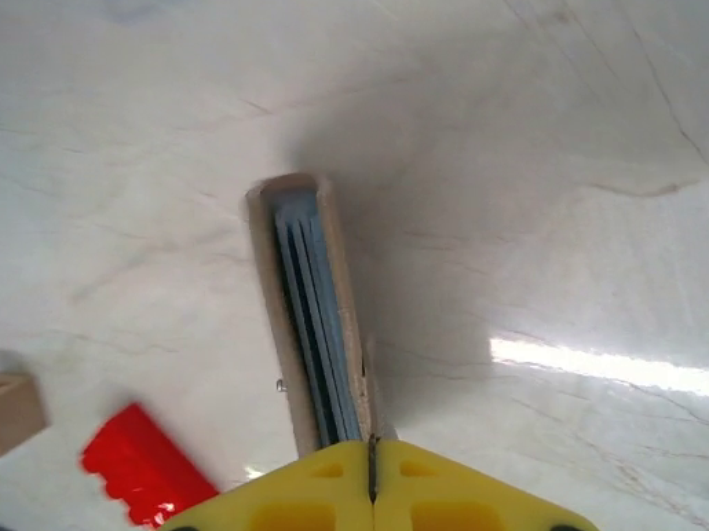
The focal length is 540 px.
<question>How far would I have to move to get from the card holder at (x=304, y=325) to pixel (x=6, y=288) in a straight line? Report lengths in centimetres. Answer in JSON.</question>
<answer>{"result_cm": 19.2}</answer>
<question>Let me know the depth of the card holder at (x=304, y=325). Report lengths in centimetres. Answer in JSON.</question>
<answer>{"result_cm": 16.0}</answer>
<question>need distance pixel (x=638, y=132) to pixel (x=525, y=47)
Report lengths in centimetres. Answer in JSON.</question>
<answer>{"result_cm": 3.8}</answer>
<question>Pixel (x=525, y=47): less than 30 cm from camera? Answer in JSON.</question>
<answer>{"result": true}</answer>
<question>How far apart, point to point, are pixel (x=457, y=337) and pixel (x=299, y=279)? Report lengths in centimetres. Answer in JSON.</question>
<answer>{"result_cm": 5.8}</answer>
